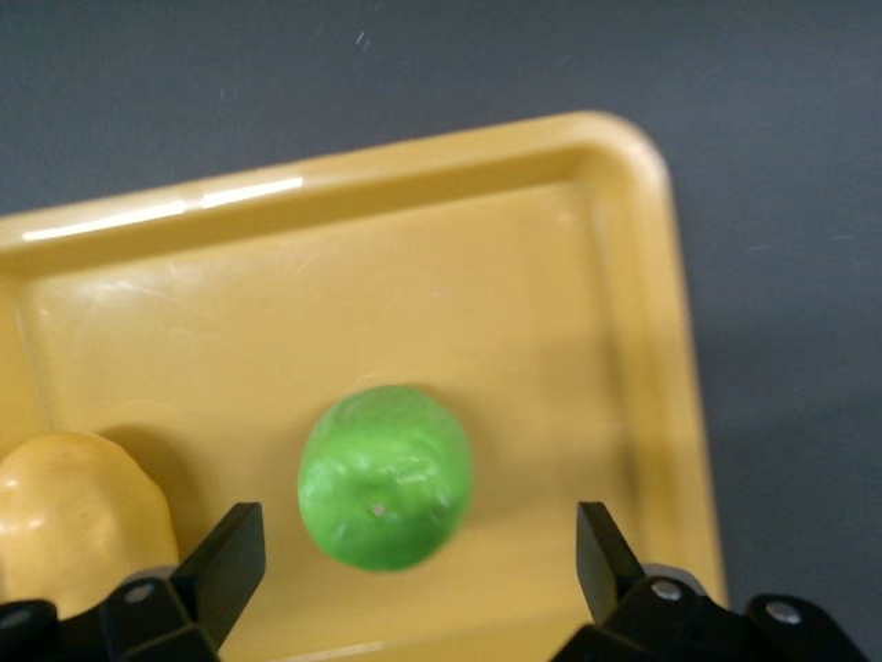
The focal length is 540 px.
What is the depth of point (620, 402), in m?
0.27
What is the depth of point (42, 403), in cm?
26.3
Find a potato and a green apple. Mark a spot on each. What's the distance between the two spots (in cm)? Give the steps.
Potato: pixel (77, 519), depth ≈ 21.4 cm
Green apple: pixel (387, 475), depth ≈ 19.9 cm
Gap across the image ≈ 12.9 cm
Depth gap = 21.4 - 19.9 = 1.5 cm
Total distance = √(gap across the image² + depth gap²) = √(12.9² + 1.5²) = 13.0 cm
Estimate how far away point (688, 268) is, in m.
0.26
